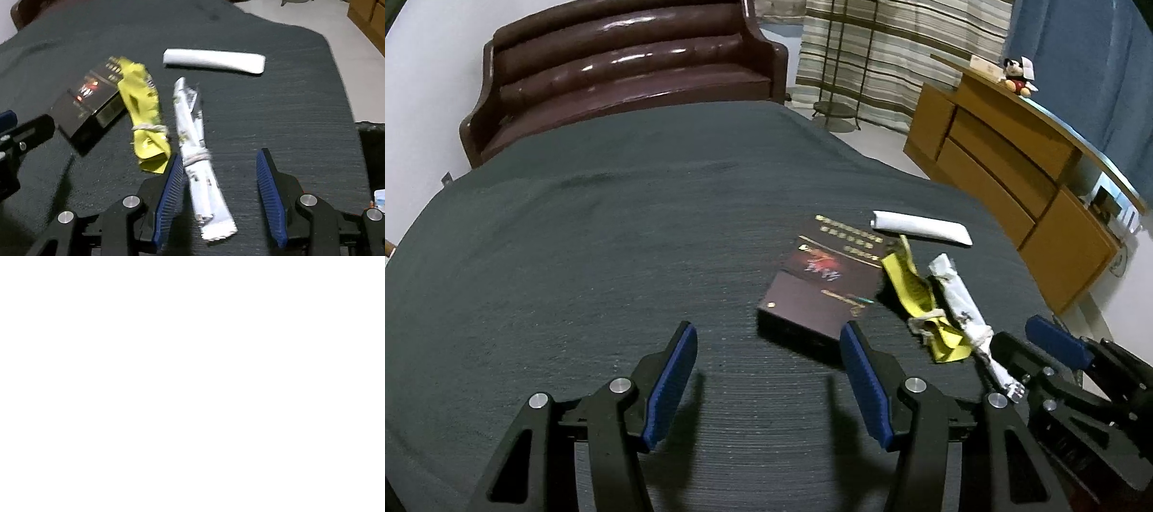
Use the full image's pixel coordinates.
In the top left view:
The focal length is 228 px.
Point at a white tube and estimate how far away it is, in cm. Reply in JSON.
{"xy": [214, 61], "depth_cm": 19.9}
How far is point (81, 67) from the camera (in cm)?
23.1
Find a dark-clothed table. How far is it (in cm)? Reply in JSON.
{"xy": [252, 113], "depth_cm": 16.7}
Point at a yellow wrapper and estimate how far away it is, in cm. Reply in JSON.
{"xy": [144, 108], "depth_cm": 15.1}
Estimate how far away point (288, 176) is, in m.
0.092
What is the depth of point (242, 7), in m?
1.587
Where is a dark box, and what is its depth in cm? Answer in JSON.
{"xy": [90, 101], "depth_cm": 15.8}
